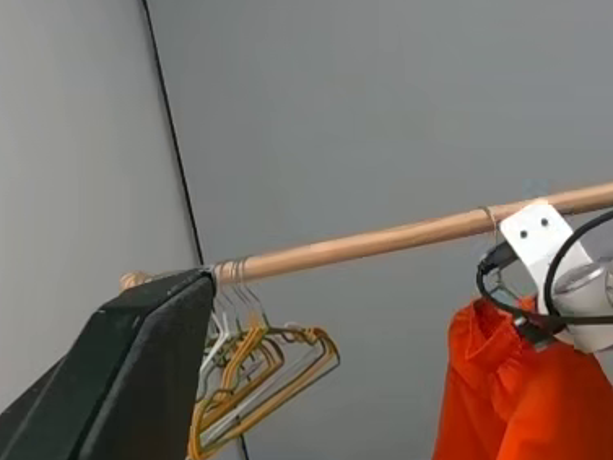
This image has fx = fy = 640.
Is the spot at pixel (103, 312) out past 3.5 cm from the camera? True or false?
true

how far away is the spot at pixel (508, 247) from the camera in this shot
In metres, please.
0.470

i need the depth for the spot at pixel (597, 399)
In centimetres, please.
48.5

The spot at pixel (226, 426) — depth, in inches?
28.0

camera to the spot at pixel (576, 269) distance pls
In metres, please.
0.423

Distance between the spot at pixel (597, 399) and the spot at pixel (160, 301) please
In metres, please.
0.488

